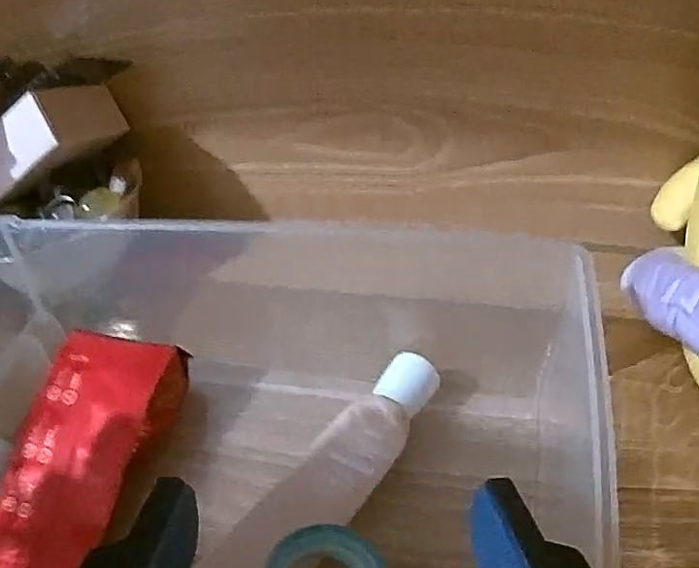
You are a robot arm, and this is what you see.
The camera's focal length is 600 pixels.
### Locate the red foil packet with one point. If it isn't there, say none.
75,458

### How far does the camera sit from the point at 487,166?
From the look of it, the point at 487,166 is 30.9 cm from the camera.

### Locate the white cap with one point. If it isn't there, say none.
408,382

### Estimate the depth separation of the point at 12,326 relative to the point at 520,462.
Relative to the point at 520,462, the point at 12,326 is further back by 4.2 cm.

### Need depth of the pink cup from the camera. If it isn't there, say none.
none

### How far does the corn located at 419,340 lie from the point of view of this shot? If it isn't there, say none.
none

